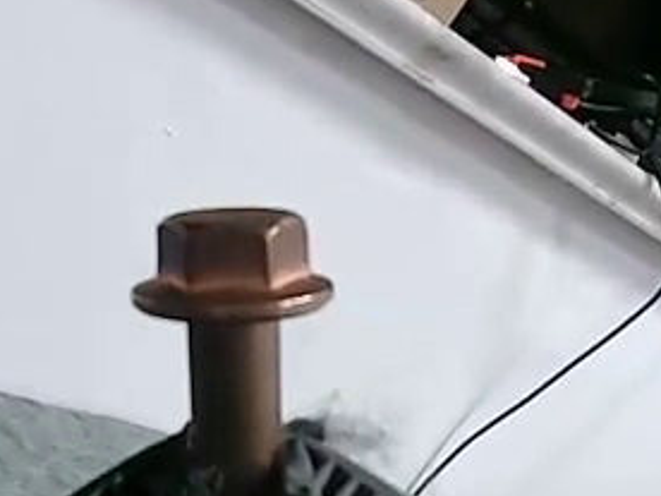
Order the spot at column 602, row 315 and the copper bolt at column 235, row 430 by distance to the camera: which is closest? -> The copper bolt at column 235, row 430 is the nearer one.
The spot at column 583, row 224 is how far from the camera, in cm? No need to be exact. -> The spot at column 583, row 224 sits about 78cm away.
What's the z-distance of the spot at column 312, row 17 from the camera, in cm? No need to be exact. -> Maybe 58cm.
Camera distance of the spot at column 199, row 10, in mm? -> I'd estimate 532mm.
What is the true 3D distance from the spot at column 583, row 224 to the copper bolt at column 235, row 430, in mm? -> Roughly 694mm in a straight line.
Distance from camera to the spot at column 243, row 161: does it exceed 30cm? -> yes
